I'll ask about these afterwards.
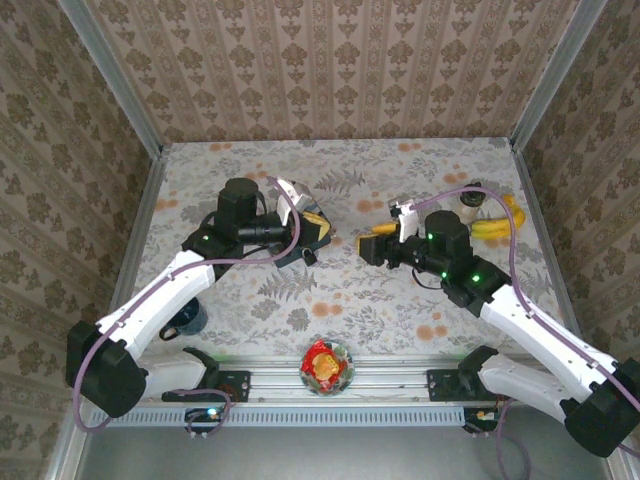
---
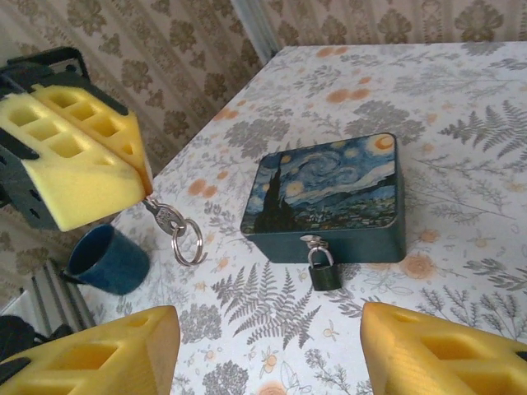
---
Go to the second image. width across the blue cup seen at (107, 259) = 116mm
